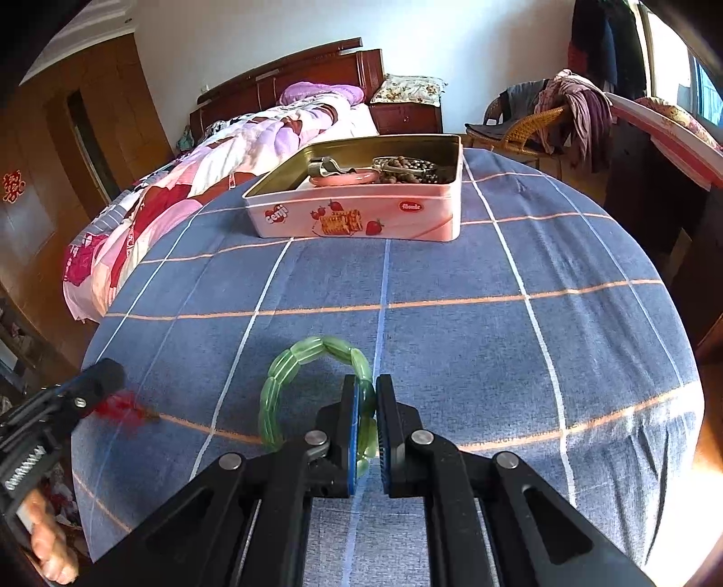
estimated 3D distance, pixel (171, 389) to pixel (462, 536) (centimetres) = 19.6
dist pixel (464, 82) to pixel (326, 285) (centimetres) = 242.6
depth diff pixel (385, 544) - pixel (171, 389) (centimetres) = -7.4
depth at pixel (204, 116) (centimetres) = 195.2
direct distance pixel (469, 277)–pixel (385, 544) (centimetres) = 16.3
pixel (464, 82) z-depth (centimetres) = 155.9
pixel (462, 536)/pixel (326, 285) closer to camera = pixel (462, 536)
